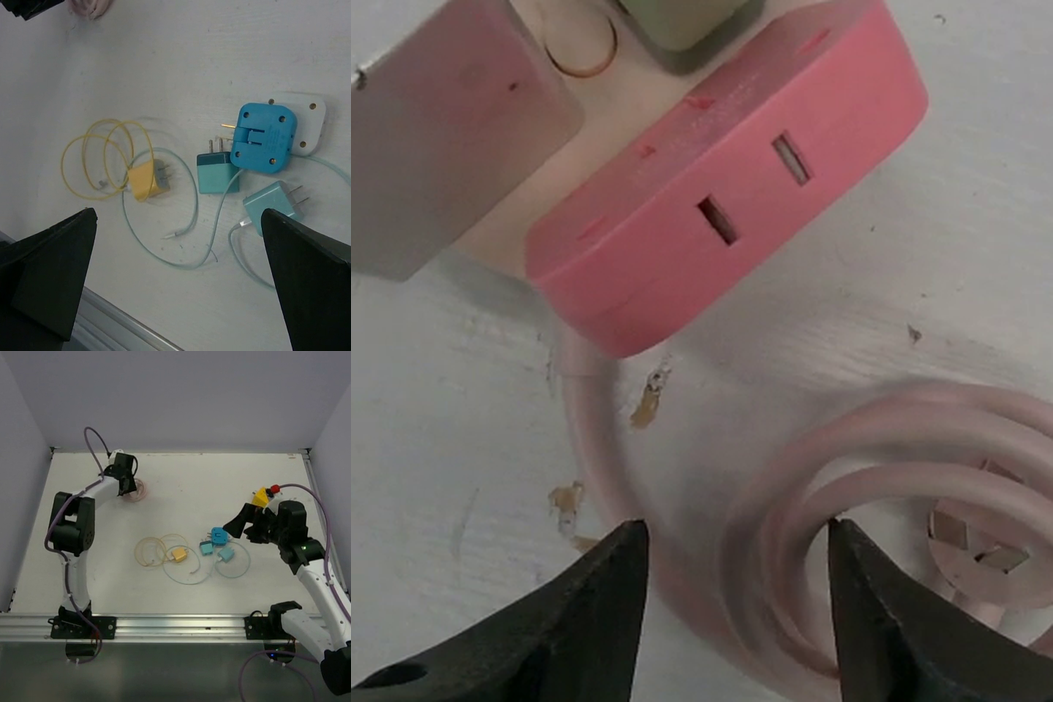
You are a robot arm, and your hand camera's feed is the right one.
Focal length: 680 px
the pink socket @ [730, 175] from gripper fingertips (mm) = 83
